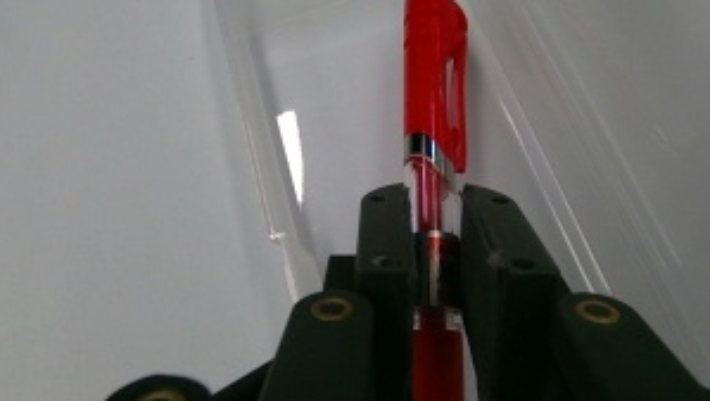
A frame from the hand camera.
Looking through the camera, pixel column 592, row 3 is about 14.1 cm away.
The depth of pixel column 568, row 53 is 13.7 cm.
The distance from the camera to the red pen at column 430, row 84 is 10.0 cm.
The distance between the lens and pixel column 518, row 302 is 6.9 cm.
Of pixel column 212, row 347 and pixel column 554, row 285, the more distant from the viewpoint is pixel column 212, row 347.
